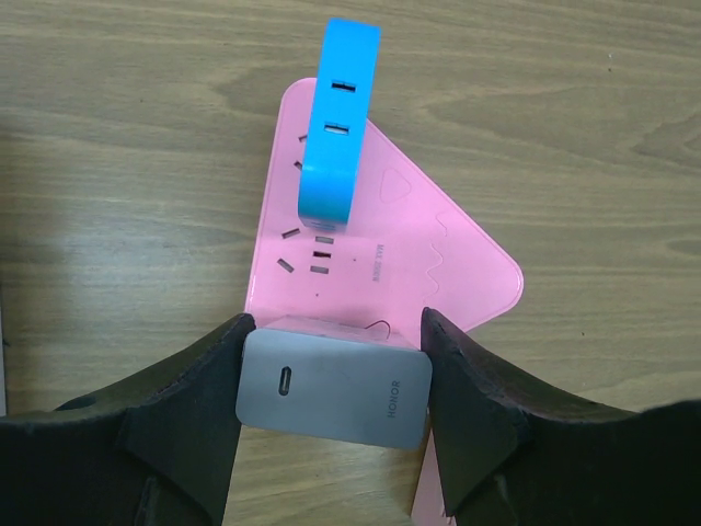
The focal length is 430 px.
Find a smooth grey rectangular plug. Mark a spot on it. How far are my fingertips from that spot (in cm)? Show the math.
Where the fingertips would meet: pixel (337, 322), depth ≈ 14.9 cm
Smooth grey rectangular plug: pixel (334, 396), depth ≈ 12.5 cm
Ahead = object depth − fingertip depth = 12.5 − 14.9 = -2.4 cm
Right of the fingertips ≈ 0.0 cm
Down from the fingertips ≈ 1.8 cm
Straight-line distance = √(ahead² + right² + down²) = √((-2.4)² + 0.0² + 1.8²) = 3.0 cm
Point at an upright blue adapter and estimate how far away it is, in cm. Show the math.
Position in the image: (342, 121)
Edge pixels: (320, 221), (355, 22)
Size in the image = √((355 − 320)² + (221 − 22)²) = 202 px
Real size ≈ 6.1 cm
Distance = focal length × real size / size in the image = 430 × 6.1 / 202 = 13.0 cm
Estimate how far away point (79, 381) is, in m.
0.19
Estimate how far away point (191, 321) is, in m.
0.20
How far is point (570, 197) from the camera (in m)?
0.24
